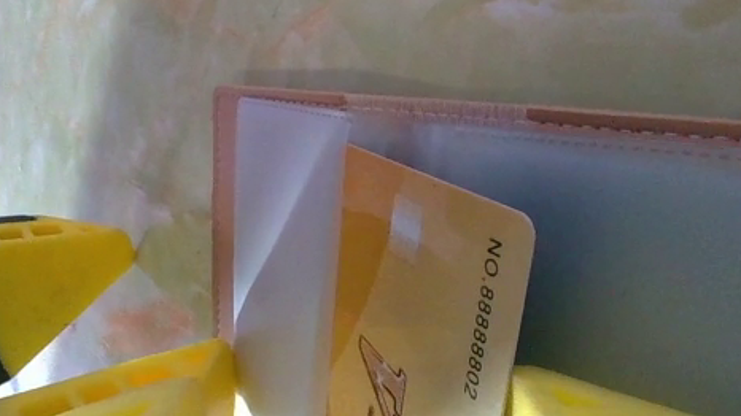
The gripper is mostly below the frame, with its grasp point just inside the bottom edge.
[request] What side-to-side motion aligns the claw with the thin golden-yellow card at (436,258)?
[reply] 1.4 centimetres to the right
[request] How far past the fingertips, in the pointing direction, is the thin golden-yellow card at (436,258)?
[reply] 1.7 centimetres
